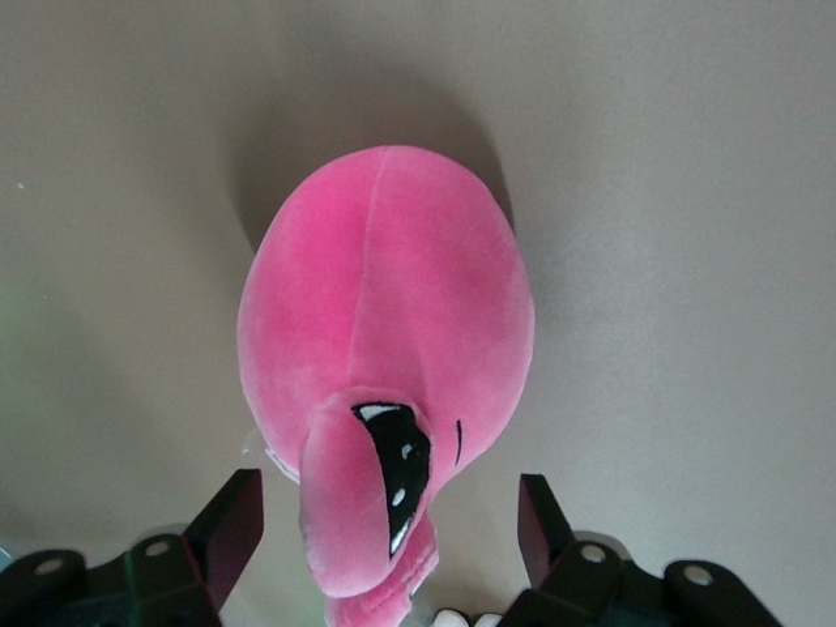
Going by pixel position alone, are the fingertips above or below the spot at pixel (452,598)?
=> above
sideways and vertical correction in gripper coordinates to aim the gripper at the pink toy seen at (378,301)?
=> 0.2 inches left, then 2.6 inches up
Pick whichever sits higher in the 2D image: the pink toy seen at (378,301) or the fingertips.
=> the pink toy seen at (378,301)
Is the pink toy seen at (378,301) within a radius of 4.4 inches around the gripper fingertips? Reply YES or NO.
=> YES
